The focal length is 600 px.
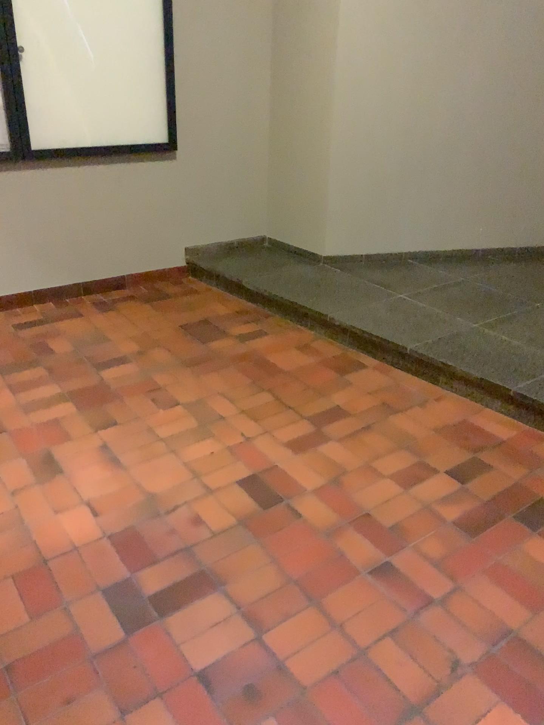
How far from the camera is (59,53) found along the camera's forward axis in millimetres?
3338

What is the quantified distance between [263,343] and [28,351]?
127cm

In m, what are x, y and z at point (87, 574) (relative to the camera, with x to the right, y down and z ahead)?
(-0.56, 0.68, 1.85)

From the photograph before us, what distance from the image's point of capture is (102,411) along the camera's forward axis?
2709 millimetres

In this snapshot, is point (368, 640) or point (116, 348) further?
point (116, 348)

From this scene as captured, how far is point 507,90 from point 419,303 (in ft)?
5.38

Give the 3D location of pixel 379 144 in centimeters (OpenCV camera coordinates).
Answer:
(71, -138, 395)

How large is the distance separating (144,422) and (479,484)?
1.41m

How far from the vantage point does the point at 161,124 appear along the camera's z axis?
385 cm

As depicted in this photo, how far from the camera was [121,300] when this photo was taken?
3865 mm

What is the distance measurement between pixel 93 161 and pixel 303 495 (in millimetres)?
2531

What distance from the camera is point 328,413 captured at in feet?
8.98

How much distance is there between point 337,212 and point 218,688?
10.5ft

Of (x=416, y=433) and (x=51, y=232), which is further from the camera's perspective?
(x=51, y=232)

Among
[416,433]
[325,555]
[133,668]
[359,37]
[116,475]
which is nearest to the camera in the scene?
[133,668]

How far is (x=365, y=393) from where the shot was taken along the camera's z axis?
2.90 m

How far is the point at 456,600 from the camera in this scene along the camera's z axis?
5.90 feet

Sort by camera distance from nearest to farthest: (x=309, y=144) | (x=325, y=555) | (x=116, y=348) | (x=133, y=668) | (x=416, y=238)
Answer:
(x=133, y=668) < (x=325, y=555) < (x=116, y=348) < (x=309, y=144) < (x=416, y=238)

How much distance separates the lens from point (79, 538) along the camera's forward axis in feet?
6.51

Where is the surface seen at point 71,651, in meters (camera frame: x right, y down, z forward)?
(-0.54, 0.80, 1.62)

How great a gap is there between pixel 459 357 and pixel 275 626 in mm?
1745

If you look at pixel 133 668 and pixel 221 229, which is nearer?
pixel 133 668

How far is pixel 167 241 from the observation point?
4195mm
